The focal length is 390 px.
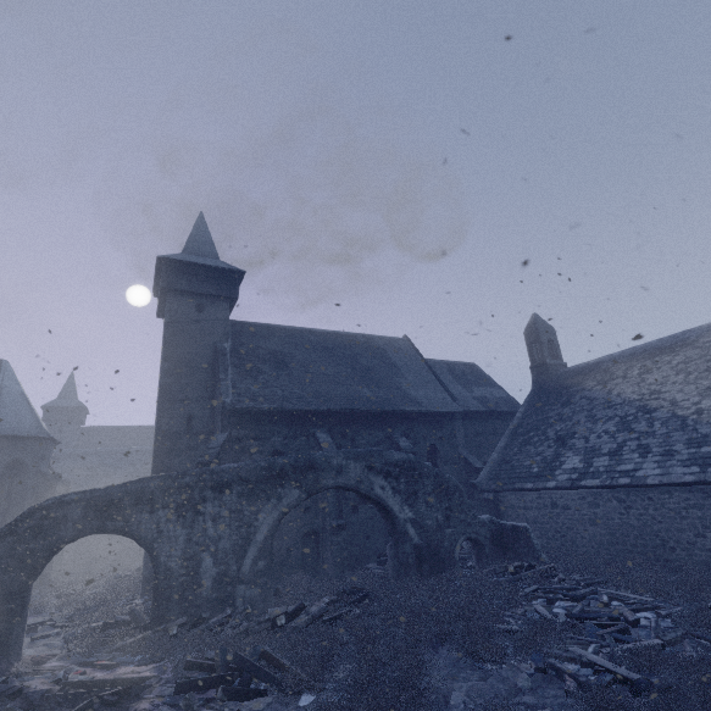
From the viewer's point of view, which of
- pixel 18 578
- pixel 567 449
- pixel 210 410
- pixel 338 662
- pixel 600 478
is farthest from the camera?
pixel 210 410

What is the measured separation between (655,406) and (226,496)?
1663 cm

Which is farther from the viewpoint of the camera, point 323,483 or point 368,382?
point 368,382

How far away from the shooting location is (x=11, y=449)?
20.6 meters

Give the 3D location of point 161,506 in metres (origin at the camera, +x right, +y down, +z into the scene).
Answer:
(-5.67, 4.44, 11.67)

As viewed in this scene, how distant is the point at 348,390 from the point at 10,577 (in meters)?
14.0

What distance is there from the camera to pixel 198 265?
68.6ft

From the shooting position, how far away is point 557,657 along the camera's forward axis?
298 inches

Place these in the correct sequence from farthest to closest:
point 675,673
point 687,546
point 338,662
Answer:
1. point 687,546
2. point 338,662
3. point 675,673

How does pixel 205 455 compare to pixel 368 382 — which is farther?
pixel 368 382

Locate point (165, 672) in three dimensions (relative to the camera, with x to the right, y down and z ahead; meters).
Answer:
(-4.14, 6.92, 8.72)

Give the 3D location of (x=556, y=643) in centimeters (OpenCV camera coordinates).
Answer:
(417, 597, 801)

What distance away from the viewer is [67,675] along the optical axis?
30.7ft

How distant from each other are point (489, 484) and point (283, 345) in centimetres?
1330

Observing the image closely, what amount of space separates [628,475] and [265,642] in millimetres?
13026

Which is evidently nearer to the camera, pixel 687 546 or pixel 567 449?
pixel 687 546

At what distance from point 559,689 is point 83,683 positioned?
28.6 ft

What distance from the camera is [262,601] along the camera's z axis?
468 inches

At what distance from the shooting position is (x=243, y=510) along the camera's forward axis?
12486 millimetres

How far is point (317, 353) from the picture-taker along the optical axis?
23.0 meters

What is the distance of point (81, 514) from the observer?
10939 millimetres

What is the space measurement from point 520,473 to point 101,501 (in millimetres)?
16667

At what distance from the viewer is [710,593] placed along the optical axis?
31.4ft
